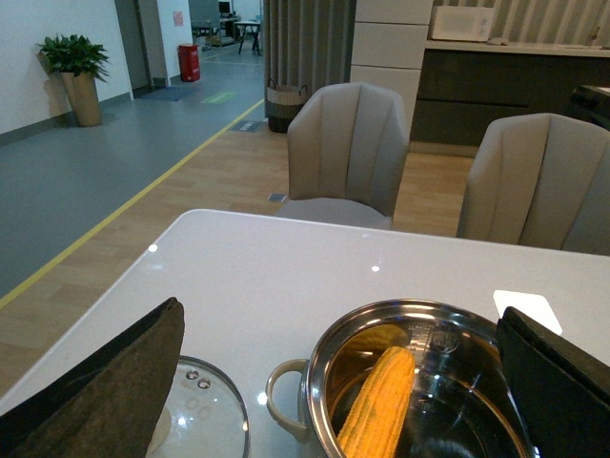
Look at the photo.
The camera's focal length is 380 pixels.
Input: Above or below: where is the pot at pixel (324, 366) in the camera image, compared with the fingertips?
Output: Below
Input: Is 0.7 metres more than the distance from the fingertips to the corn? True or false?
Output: True
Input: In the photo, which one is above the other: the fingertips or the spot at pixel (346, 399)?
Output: The fingertips
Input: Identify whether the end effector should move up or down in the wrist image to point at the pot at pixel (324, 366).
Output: Down
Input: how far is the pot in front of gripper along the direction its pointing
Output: Approx. 0.169 metres
